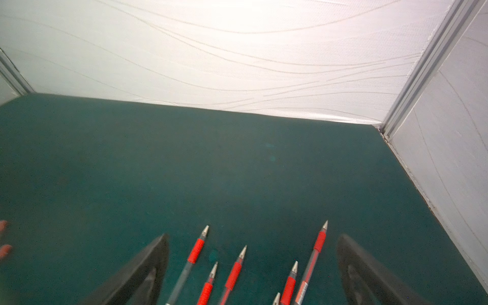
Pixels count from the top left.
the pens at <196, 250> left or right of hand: left
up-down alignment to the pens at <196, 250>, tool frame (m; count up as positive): -0.156
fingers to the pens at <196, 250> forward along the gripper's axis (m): 0.104
